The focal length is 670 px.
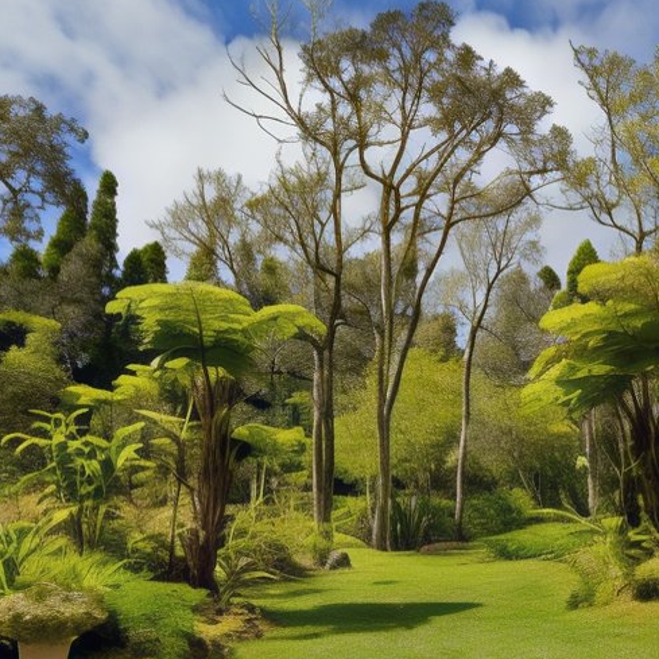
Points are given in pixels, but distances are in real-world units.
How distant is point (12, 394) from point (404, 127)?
1247cm

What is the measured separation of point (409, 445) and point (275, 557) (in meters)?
11.0

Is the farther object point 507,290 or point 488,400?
point 507,290

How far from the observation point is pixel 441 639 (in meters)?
4.94

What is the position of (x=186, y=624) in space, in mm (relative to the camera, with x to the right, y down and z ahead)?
(-961, 1987, 4403)

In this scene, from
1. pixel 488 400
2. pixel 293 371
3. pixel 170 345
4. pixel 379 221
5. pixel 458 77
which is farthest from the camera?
pixel 293 371

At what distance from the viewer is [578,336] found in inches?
254

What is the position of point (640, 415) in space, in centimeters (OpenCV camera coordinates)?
(325, 91, 703)

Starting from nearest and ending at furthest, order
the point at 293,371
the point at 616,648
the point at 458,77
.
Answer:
the point at 616,648, the point at 458,77, the point at 293,371

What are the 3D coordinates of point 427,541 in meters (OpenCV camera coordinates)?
(2.41, 5.19, 16.23)

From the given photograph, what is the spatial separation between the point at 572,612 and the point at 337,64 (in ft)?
40.8

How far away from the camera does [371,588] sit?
811cm

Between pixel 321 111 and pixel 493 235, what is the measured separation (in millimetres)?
6972

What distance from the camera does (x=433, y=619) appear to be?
19.1ft

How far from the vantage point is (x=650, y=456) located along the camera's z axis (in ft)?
22.5

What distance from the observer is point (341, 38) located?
1464 centimetres

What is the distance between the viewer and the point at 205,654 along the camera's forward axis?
14.9 feet

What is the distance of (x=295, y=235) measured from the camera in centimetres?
1779

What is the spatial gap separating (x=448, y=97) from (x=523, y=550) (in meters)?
9.66

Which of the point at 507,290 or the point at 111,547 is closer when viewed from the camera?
the point at 111,547

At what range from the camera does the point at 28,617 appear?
3677 millimetres

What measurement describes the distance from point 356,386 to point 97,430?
11251 millimetres

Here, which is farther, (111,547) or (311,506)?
(311,506)
